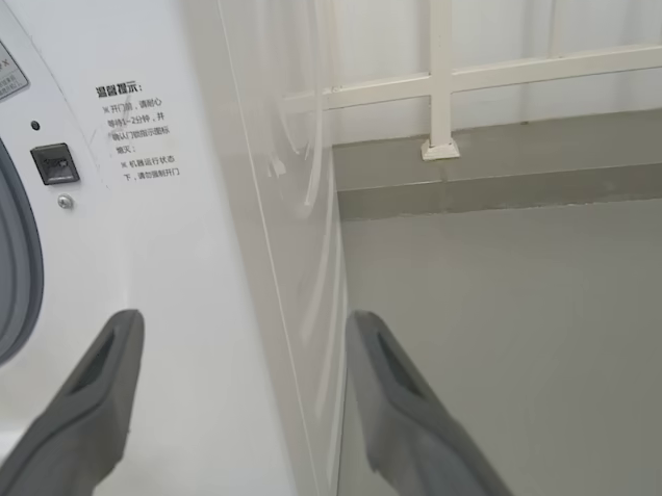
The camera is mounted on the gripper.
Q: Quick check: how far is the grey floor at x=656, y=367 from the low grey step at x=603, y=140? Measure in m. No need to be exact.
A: The low grey step at x=603, y=140 lies at a distance from the grey floor at x=656, y=367 of about 0.49 m.
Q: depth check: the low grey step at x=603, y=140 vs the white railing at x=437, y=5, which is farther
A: Comparing the white railing at x=437, y=5 and the low grey step at x=603, y=140, the more distant object is the low grey step.
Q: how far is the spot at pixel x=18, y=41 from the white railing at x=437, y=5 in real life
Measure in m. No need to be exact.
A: The Euclidean distance from the white railing at x=437, y=5 to the spot at pixel x=18, y=41 measures 0.81 m.
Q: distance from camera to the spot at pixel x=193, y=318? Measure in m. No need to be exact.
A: By my estimate, the spot at pixel x=193, y=318 is 0.27 m from the camera.
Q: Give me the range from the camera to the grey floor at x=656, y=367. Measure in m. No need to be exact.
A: The camera depth at the grey floor at x=656, y=367 is 0.68 m.
